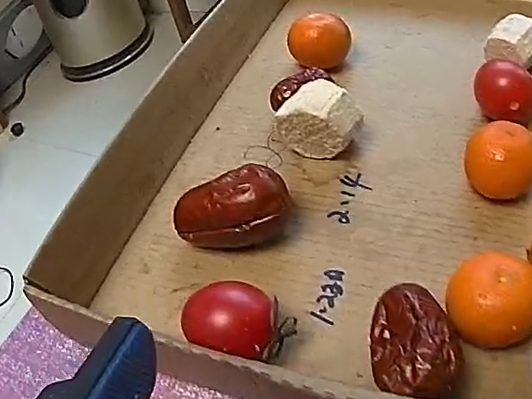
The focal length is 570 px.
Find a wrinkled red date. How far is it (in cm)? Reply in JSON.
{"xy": [415, 346], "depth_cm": 16.6}
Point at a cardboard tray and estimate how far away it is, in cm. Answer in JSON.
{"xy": [420, 4], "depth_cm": 35.2}
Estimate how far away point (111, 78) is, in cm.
185.9
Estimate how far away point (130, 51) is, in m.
1.908
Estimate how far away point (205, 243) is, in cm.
22.1
